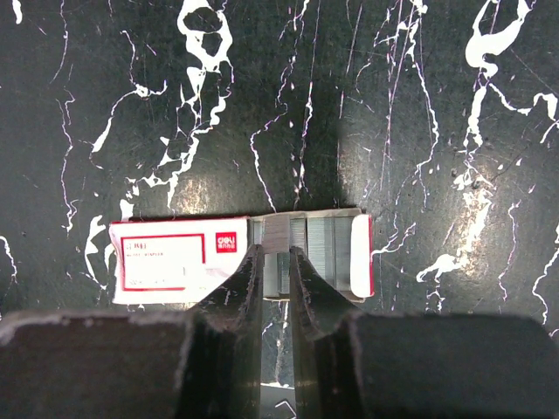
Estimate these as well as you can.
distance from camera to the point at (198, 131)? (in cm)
16.4

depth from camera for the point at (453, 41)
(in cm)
15.0

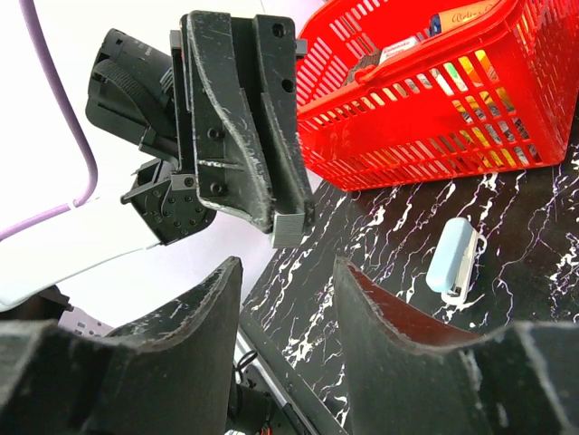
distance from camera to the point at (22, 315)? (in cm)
35.8

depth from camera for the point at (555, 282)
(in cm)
36.4

